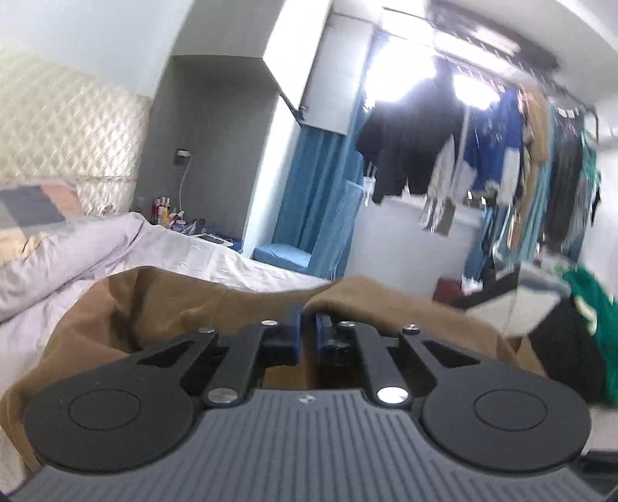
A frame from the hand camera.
Next, the distance between the spot near (216, 263) and the spot near (70, 255). (Unit: cm)
approx 39.7 cm

I want to know how far the spot near (216, 263) is from the camera. (Unit: cm)
It's roughly 75.5 cm from the lens.

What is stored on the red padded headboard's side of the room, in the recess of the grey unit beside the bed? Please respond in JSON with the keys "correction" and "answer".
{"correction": "The padded headboard is cream, not red.", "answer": "A group of small items, beside a cable that hangs from the wall."}

The spot near (70, 255): less than 18 cm from camera?
no

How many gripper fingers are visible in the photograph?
Two gripper fingers are visible.

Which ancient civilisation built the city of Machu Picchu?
Machu Picchu was built by the Inca civilisation.

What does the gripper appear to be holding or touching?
Brown fabric

